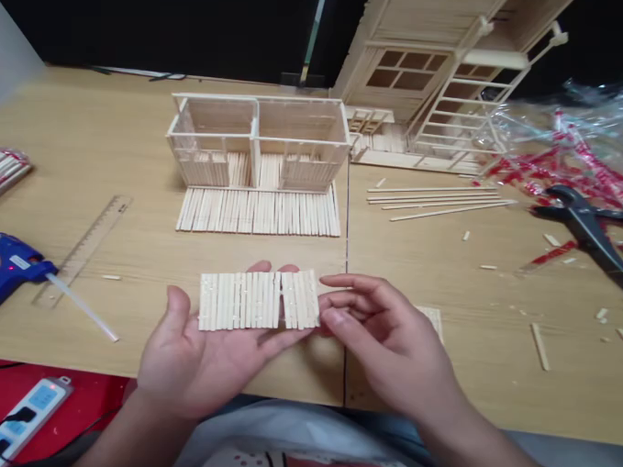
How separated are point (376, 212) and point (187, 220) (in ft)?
0.849

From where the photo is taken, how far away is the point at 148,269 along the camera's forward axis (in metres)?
0.317

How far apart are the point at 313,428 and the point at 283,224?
30.3 centimetres

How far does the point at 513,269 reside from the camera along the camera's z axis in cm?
42.4

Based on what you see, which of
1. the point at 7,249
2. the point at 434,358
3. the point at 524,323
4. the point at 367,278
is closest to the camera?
the point at 434,358

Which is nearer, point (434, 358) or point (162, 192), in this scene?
point (434, 358)

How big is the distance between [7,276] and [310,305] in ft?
1.097

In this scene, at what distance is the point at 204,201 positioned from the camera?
0.377 m

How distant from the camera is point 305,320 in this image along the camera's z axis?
0.781 feet

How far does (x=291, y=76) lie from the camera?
21.03 inches

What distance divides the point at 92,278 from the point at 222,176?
0.757ft

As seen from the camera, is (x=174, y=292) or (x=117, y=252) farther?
(x=117, y=252)

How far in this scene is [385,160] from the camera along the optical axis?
48.1cm

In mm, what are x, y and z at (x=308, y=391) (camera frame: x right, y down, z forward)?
(-5, 202, 287)

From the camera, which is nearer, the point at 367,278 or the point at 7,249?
the point at 367,278

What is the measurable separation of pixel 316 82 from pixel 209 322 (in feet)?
1.887

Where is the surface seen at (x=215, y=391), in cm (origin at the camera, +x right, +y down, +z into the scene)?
(-7.3, 15.9, 21.1)

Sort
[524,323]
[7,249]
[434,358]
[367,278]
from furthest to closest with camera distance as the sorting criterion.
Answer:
[524,323] > [7,249] > [367,278] > [434,358]

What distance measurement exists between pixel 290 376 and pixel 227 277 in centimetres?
15.4

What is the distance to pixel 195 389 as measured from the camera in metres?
0.202

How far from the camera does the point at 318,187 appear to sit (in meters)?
0.401

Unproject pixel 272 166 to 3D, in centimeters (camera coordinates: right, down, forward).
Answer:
(-5.9, -13.1, 42.2)

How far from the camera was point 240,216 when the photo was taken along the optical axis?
377mm
